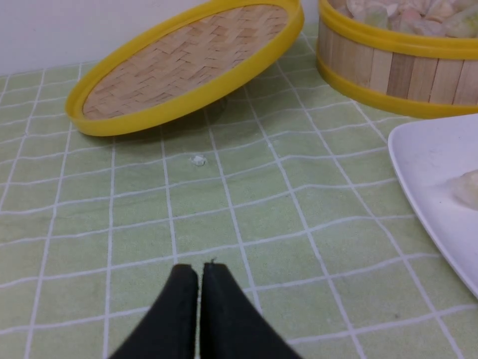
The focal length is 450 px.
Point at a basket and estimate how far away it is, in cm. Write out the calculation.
Location: (423, 78)
Endpoints: (398, 113), (417, 35)
Span in pixels = √((417 − 398)² + (113 − 35)²) = 80 px
True span ≈ 7.0 cm
Depth = focal length × true span ÷ span in pixels = 450 × 7.0 ÷ 80 = 39.4 cm
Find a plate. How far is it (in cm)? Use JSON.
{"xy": [443, 147], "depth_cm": 35.0}
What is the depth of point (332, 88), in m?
0.464
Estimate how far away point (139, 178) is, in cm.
39.1
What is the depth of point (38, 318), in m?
0.290
